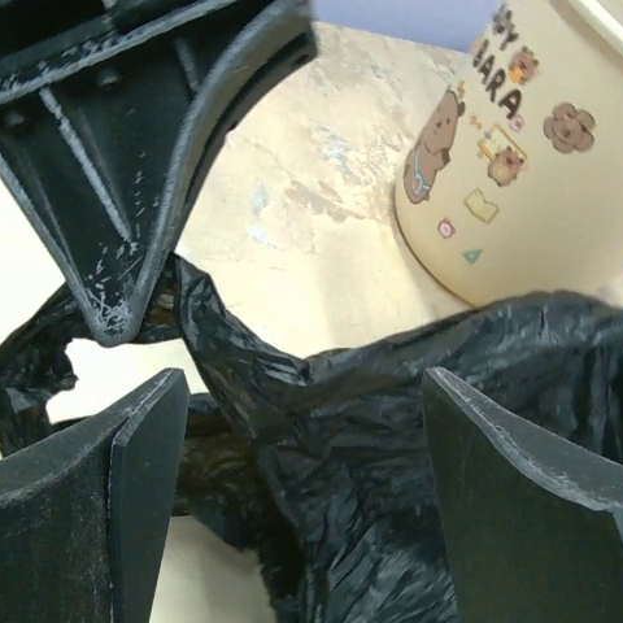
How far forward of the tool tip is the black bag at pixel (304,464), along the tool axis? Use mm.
19 millimeters.

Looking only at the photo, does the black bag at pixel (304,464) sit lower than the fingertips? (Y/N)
Y.

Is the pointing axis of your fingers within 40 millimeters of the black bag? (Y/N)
N.

